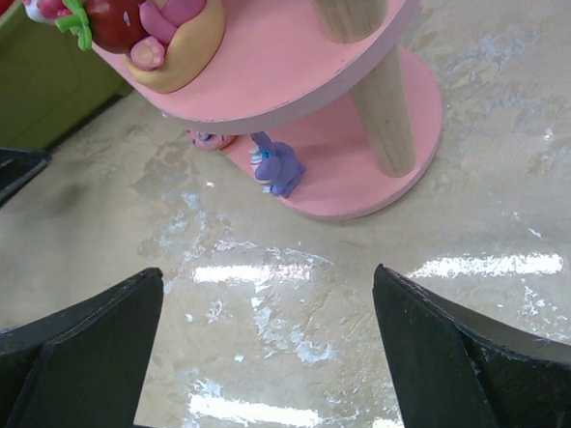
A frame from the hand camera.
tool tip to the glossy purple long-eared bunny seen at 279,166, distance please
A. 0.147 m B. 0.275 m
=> A
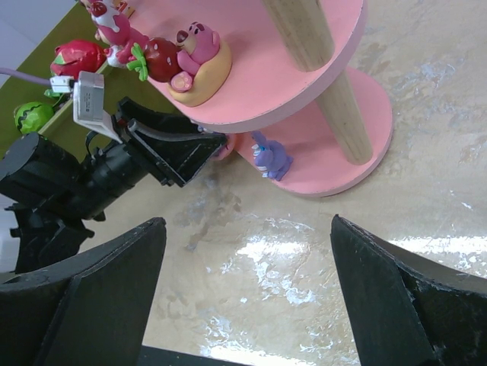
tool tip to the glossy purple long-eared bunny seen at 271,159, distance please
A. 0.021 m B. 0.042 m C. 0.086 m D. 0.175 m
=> D
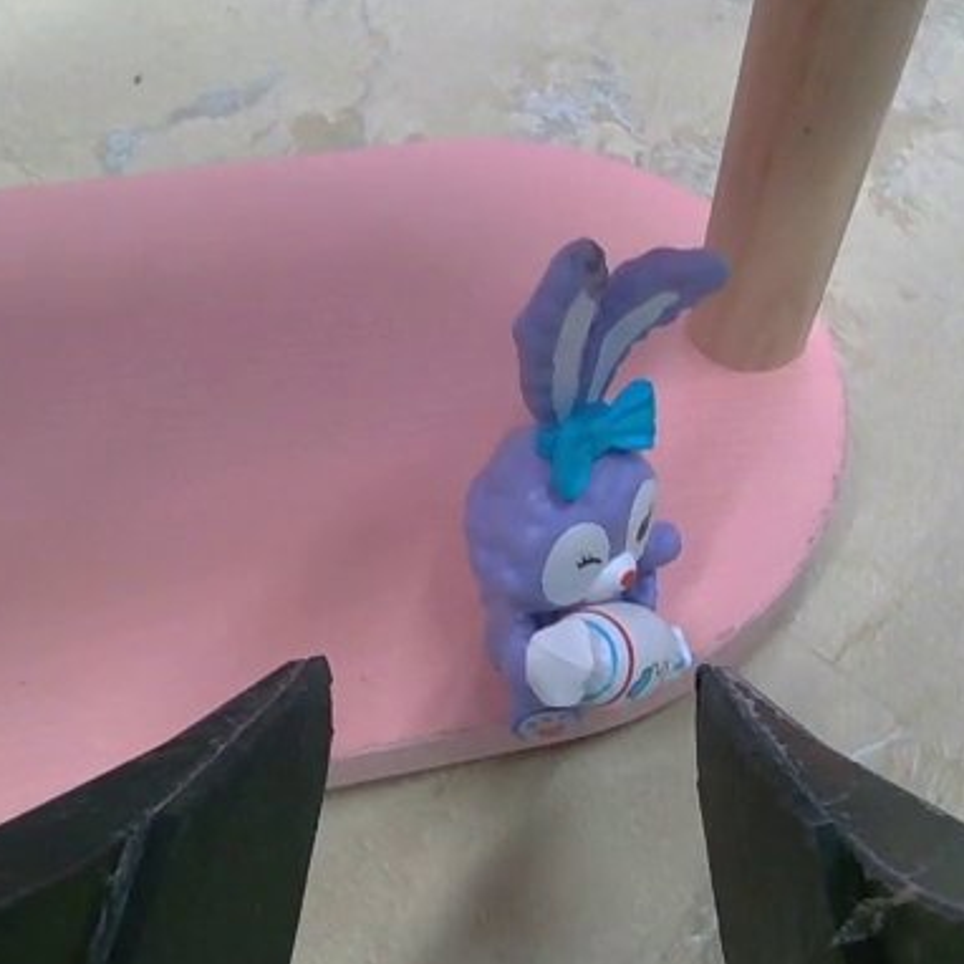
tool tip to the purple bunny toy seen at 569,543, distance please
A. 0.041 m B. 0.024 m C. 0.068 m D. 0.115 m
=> B
